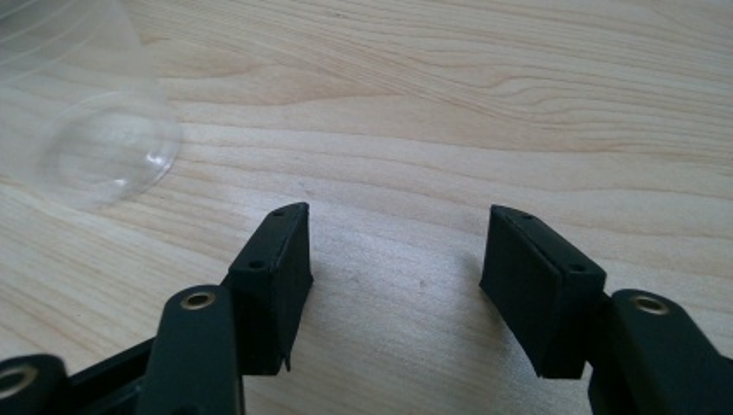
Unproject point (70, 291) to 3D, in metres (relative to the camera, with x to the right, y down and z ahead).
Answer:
(-0.085, 0.024, 0.107)

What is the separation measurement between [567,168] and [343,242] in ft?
0.272

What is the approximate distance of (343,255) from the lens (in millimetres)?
114

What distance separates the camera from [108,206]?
0.400ft

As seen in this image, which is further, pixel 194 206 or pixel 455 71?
pixel 455 71

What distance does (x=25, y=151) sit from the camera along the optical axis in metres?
0.133

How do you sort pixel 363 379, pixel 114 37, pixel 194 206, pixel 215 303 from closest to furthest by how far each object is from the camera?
pixel 215 303
pixel 363 379
pixel 194 206
pixel 114 37

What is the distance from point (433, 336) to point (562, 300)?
0.044 meters

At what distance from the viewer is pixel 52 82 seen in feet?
0.499

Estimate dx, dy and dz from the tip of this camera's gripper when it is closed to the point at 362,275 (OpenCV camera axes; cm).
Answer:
(-1.0, 1.4, -0.2)

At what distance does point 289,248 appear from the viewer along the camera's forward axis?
76 millimetres

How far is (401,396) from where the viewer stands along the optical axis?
9.4cm

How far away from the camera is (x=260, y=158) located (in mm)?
132

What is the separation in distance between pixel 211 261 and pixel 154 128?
6.1 centimetres

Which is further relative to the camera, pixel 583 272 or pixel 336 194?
pixel 336 194

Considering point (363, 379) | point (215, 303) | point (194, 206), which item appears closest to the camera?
point (215, 303)

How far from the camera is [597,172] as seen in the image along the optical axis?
0.427 ft

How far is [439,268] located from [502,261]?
2.9 cm

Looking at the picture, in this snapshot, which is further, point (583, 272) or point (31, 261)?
point (31, 261)

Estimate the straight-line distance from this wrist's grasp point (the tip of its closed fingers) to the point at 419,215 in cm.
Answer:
1.3

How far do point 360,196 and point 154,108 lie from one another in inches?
3.49

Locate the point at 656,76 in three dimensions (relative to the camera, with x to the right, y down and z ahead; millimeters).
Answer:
(121, -54, 156)

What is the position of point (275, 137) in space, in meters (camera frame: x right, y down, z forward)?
(-0.033, -0.025, 0.137)

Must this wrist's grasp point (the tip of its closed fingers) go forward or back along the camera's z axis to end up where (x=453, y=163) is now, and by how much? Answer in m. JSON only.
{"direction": "forward", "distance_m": 0.019}

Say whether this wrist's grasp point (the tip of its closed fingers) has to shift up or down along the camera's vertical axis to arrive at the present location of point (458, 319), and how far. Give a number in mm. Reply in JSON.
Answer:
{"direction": "down", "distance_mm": 24}

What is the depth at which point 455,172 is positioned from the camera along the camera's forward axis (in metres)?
0.130

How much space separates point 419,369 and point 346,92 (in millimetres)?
104
